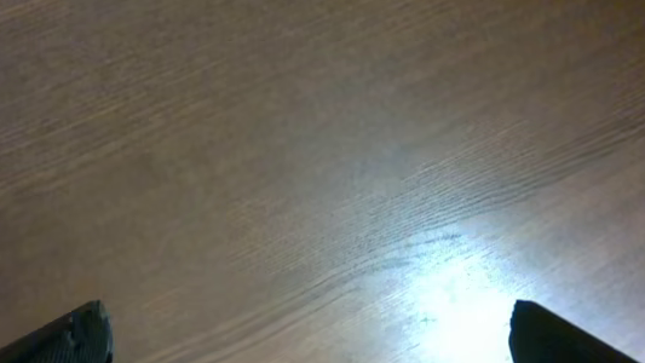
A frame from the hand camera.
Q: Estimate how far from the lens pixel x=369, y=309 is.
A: Somewhere near 0.323m.
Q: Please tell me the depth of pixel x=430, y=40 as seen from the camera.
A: Maybe 0.299m.
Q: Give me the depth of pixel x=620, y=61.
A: The camera is 0.347m from pixel x=620, y=61.
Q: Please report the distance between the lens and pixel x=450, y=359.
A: 0.353m from the camera.
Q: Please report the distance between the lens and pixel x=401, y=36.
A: It's about 0.292m away.
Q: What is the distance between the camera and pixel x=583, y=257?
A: About 0.373m from the camera.
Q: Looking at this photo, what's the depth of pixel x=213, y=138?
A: Somewhere near 0.268m.
